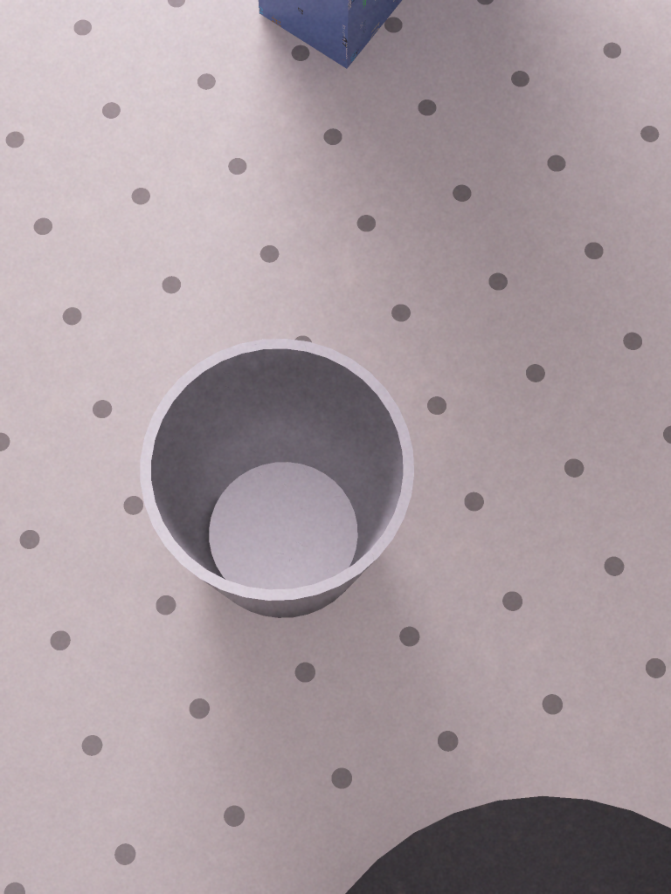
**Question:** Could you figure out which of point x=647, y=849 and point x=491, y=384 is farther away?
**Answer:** point x=491, y=384

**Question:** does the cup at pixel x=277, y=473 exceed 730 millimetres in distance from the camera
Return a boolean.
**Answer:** false

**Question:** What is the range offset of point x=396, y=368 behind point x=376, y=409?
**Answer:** 76 millimetres

